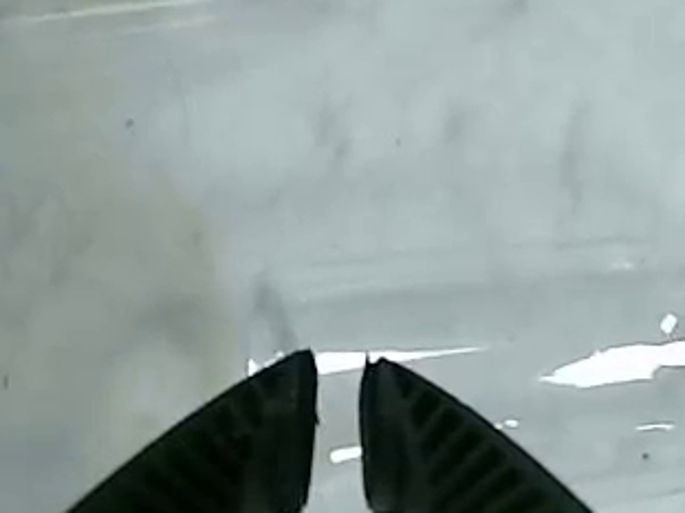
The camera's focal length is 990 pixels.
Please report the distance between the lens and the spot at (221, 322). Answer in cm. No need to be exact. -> 19 cm, roughly.
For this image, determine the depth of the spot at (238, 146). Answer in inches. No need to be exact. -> Around 8 in.
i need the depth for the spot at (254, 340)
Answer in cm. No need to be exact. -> Looks like 19 cm.
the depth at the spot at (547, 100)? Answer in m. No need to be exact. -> I'd estimate 0.21 m.
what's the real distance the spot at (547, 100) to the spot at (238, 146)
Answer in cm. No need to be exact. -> About 7 cm.
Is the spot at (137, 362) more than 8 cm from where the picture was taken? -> Yes
